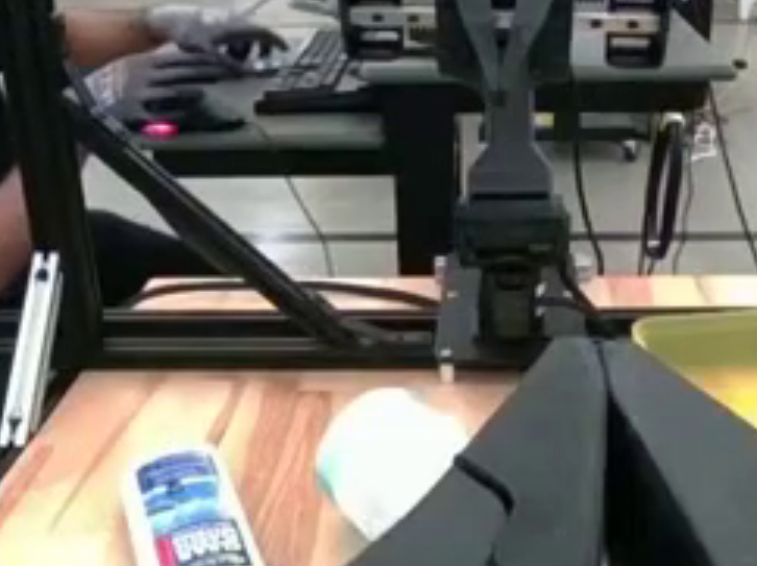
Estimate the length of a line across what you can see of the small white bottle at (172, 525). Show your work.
Physical span ≈ 6.6 cm
Edge pixels: (133, 534), (243, 511)
Span in the image = √((243 − 133)² + (534 − 511)²) = 112 px
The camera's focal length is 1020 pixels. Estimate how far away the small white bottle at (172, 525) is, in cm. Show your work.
Distance = focal length × physical span / span in the image = 1020 × 6.6 / 112 = 60.1 cm
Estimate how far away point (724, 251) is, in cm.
329.1
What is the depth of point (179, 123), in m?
1.269
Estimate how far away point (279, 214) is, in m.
3.227
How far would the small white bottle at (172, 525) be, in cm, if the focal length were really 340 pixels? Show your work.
Distance = focal length × physical span / span in the image = 340 × 6.6 / 112 = 20.0 cm
